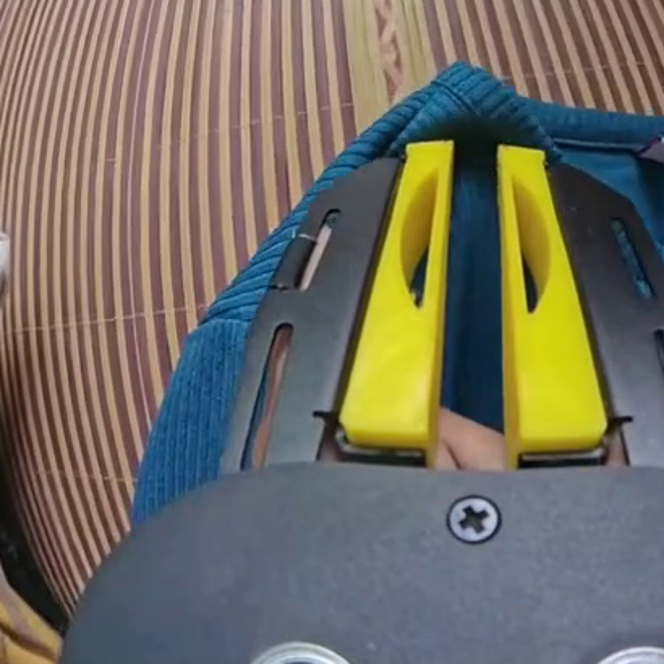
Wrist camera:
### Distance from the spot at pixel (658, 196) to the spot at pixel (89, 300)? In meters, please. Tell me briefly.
~0.292m

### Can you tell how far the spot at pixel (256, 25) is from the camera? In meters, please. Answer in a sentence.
The depth is 0.212m.

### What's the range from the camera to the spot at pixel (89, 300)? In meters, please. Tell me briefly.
Approximately 0.234m.

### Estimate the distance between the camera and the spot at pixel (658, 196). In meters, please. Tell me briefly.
0.170m.

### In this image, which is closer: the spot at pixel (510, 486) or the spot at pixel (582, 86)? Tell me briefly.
The spot at pixel (510, 486).

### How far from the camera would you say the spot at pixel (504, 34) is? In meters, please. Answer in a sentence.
It's about 0.184m away.

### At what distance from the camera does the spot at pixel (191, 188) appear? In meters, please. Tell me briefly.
Maybe 0.219m.

